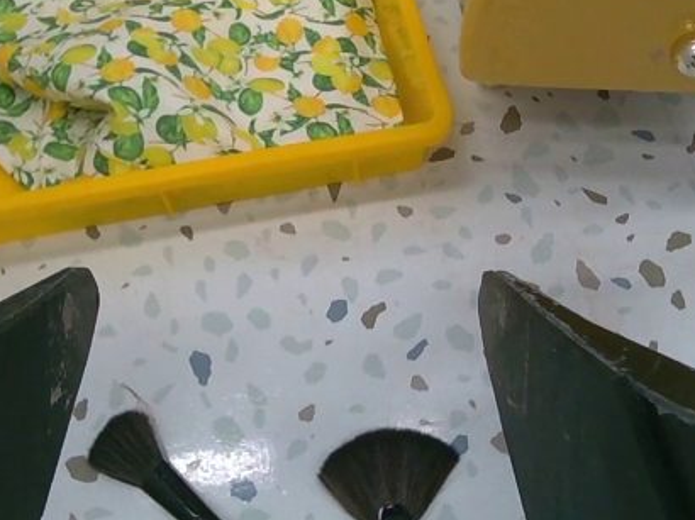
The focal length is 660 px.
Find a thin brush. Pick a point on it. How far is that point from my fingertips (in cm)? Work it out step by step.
Where the fingertips would meet: at (285, 285), depth ~ 14.8 cm
Thin brush: at (385, 476), depth ~ 34.9 cm
Ahead = object depth - fingertip depth = 34.9 - 14.8 = 20.1 cm
Right of the fingertips ~ 4.2 cm
Down from the fingertips ~ 13.5 cm
Straight-line distance = sqrt(ahead**2 + right**2 + down**2) = sqrt(20.1**2 + 4.2**2 + 13.5**2) = 24.6 cm
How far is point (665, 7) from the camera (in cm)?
31.2
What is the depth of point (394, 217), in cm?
44.1
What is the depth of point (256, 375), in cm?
39.2
